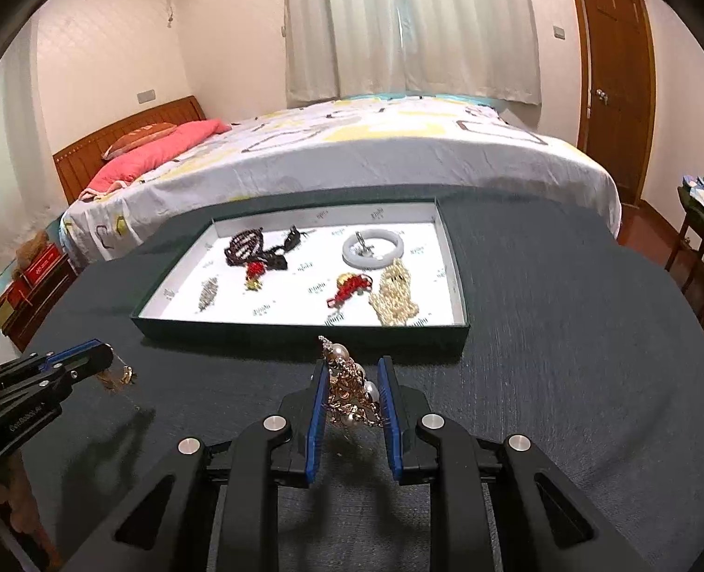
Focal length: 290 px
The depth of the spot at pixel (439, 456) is 0.062 meters.
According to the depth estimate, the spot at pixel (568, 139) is 1.375 meters from the camera.
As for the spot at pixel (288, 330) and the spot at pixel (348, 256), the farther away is the spot at pixel (348, 256).
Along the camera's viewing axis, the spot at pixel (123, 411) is 0.187 meters out.
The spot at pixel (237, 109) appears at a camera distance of 1.749 meters.
